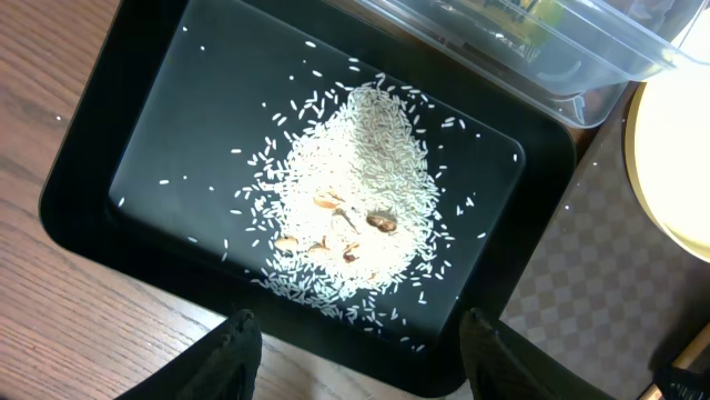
(1) Which way is the shallow black rectangular tray at (124, 243) from the fingertips, left or right, and how far?
Solution: Should be 5.9 in left.
(2) How far must I push the gripper forward so the fingertips line up with the shallow black rectangular tray at (124, 243)?
Solution: Roughly 4.8 in.
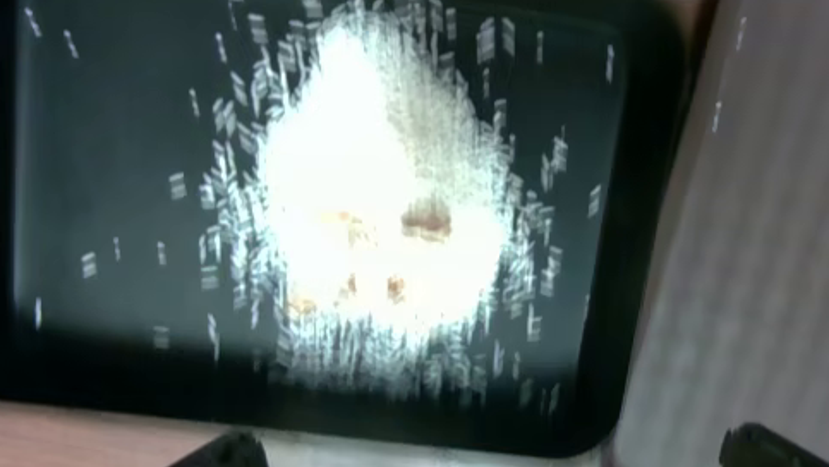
(3) Which way is the shallow black tray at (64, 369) from the fingertips, left or right, and how far?
Solution: Should be 7.0 in left.
(4) How far must I push the gripper forward so the fingertips line up with the shallow black tray?
Solution: Roughly 4.5 in.
